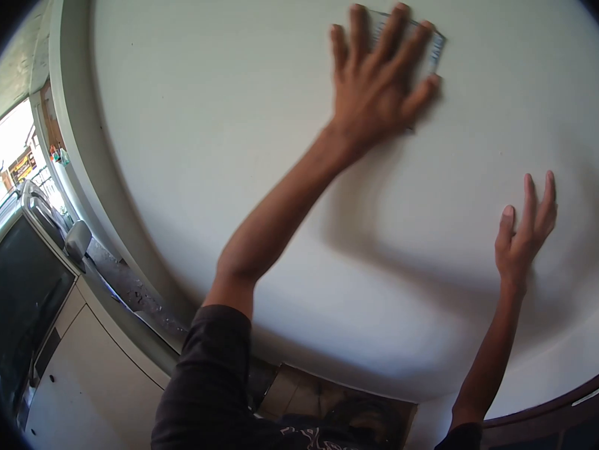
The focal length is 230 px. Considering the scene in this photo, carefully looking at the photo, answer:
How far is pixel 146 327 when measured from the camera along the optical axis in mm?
923

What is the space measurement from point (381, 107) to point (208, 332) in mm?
303

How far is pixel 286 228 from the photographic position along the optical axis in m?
0.293

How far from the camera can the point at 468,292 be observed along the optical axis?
1.062 ft

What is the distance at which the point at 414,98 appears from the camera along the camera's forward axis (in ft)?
0.636

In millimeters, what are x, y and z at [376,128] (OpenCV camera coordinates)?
(82, -103, 222)

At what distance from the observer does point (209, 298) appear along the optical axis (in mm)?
269

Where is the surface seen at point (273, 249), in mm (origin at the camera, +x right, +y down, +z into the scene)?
(-34, 31, 298)

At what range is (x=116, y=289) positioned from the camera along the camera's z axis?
6.955 feet

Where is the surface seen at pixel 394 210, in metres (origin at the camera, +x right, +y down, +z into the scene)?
(0.137, -0.021, 0.314)

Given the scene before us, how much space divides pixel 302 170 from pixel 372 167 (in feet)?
0.327

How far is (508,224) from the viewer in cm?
21.6

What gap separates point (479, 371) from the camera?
0.230m

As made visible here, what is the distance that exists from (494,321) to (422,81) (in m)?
0.359

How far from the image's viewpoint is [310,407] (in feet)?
3.767

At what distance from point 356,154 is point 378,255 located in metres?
0.200
